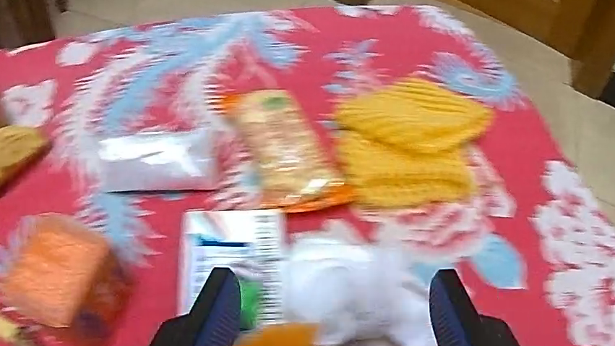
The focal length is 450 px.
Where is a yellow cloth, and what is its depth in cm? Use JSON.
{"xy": [414, 114], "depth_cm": 28.7}
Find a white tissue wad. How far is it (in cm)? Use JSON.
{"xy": [153, 160], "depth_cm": 23.7}
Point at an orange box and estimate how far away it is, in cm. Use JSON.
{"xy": [64, 281], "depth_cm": 16.1}
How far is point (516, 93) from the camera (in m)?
0.365
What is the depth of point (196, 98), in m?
0.310
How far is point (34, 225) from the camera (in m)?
0.222
